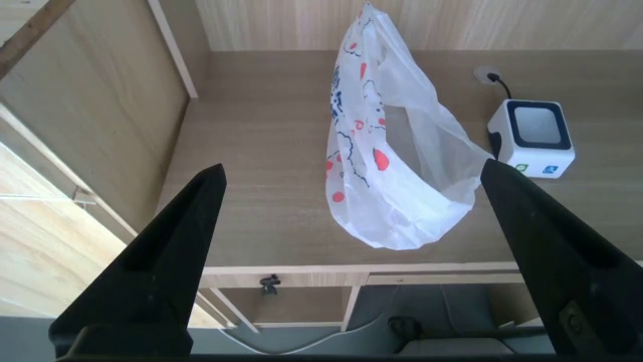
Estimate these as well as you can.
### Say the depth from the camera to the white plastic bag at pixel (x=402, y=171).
approximately 38.9 centimetres

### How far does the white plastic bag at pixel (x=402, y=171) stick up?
approximately 16.1 centimetres

